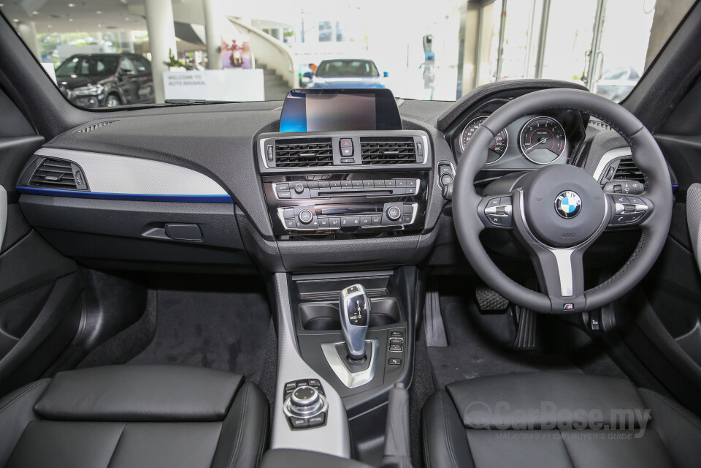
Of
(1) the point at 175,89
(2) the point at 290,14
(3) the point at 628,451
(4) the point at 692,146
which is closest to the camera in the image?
(3) the point at 628,451

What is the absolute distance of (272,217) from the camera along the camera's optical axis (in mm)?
1565

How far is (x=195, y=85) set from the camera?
16.8ft

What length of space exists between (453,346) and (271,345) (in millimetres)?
912

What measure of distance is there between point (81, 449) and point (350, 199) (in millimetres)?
1040

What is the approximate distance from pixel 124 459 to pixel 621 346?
6.15 feet

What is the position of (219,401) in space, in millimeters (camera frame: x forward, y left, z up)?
(1272, 367, -468)

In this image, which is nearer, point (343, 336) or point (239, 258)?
point (343, 336)

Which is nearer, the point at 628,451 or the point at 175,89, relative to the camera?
the point at 628,451

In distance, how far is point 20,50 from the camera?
1.63 metres

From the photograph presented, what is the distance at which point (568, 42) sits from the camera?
5.55 meters

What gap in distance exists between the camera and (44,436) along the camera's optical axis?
1190 mm

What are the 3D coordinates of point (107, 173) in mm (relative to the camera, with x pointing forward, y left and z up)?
(1635, 874, 217)

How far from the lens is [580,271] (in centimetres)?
120

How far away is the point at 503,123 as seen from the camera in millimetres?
1158

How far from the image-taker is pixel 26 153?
1.71 meters

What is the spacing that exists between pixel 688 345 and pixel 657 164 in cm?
73

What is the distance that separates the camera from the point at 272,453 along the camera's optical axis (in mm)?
1008

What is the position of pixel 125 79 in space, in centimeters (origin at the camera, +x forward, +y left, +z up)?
(641, 317, 218)

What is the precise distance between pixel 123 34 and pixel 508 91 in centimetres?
795

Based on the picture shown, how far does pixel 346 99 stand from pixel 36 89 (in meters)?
1.18

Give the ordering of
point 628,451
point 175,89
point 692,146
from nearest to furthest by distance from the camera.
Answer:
point 628,451 < point 692,146 < point 175,89
